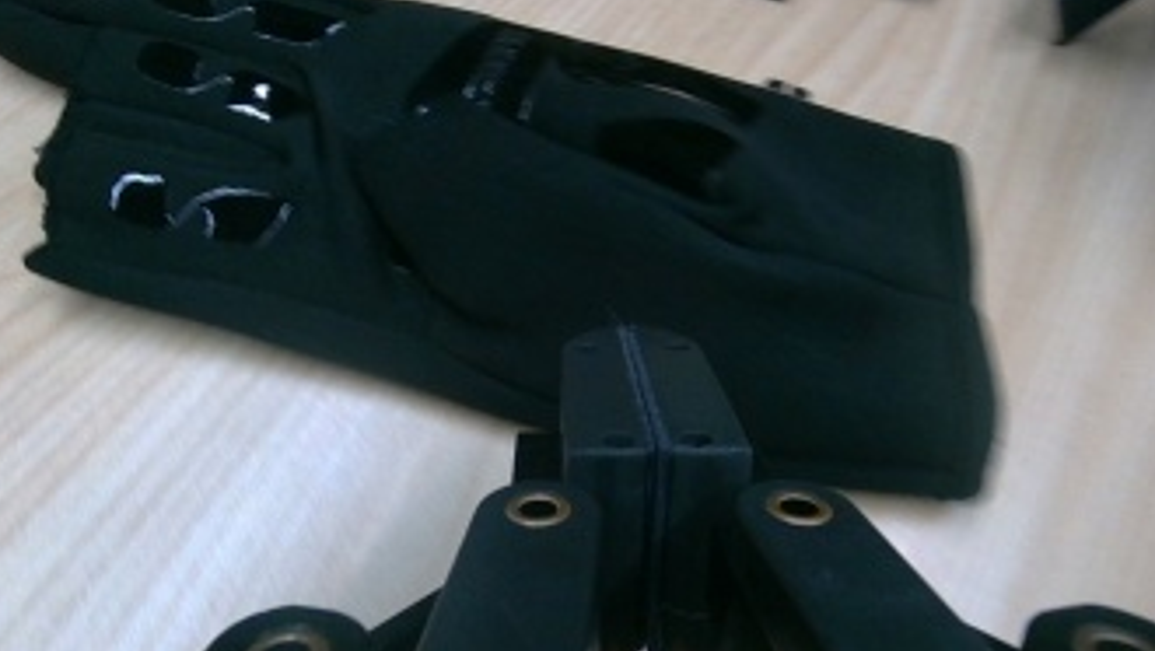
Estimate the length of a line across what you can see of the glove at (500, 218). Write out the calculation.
Physical size ≈ 18.2 cm
Endpoints: (67, 108), (980, 340)
Size in the image = √((980 − 67)² + (340 − 108)²) = 942 px
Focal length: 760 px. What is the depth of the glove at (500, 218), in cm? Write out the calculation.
Depth = focal length × physical size / size in the image = 760 × 18.2 / 942 = 14.7 cm
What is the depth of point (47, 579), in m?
0.121
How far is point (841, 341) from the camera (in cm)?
13.8
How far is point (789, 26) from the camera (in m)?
0.211
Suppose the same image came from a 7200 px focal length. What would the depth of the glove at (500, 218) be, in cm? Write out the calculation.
Depth = focal length × physical size / size in the image = 7200 × 18.2 / 942 = 139.1 cm
